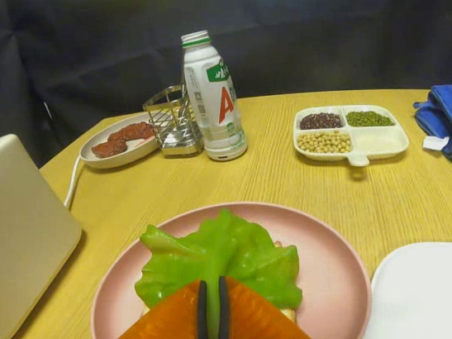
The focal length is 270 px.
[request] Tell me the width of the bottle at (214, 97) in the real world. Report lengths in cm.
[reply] 6.2 centimeters.
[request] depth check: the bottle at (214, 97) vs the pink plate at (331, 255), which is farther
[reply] The bottle.
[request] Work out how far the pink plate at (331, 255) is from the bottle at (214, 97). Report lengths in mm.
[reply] 257 millimeters.
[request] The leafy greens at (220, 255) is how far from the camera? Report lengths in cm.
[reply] 15.6 centimeters.
